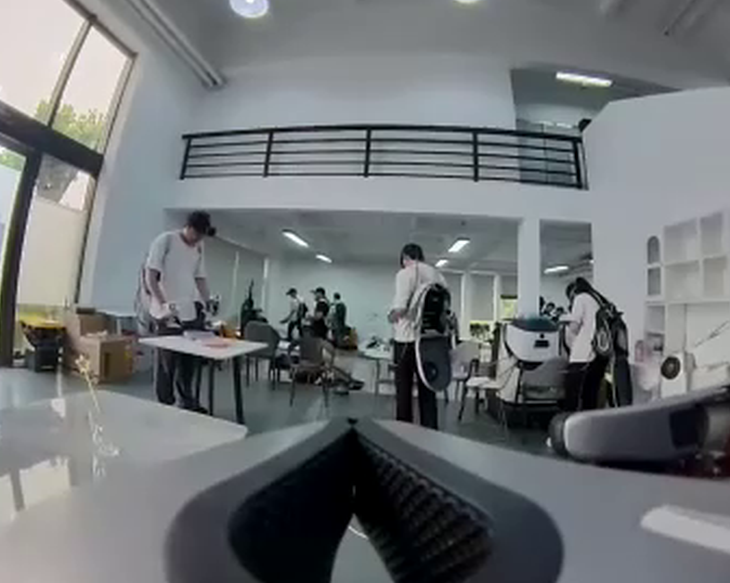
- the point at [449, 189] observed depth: 3.97 metres
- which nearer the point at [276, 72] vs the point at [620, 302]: the point at [620, 302]
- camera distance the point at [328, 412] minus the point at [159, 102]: -0.66 metres
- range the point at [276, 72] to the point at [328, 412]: 4.95 metres
